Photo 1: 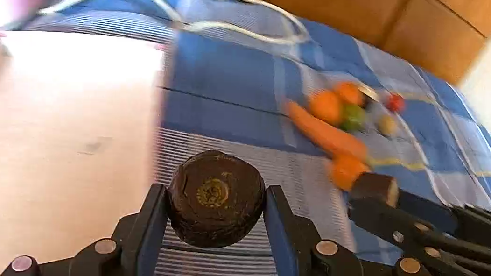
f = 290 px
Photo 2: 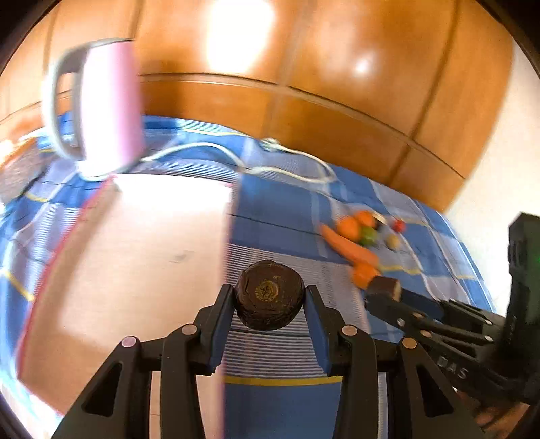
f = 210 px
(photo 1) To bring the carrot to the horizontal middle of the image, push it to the left.
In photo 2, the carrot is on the right.
